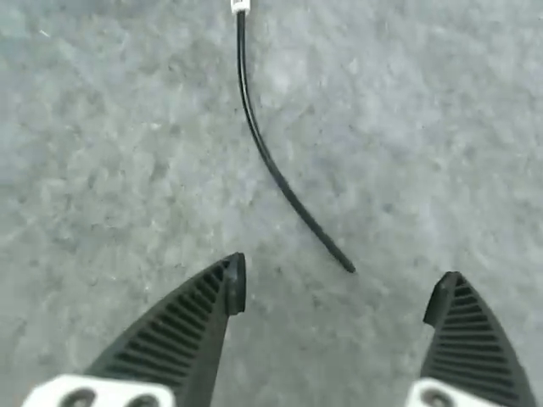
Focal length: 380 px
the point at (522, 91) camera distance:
239 mm
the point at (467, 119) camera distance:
219 mm
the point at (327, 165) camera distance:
184 mm
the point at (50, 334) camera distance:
136 mm
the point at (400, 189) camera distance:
197 mm
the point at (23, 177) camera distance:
139 mm
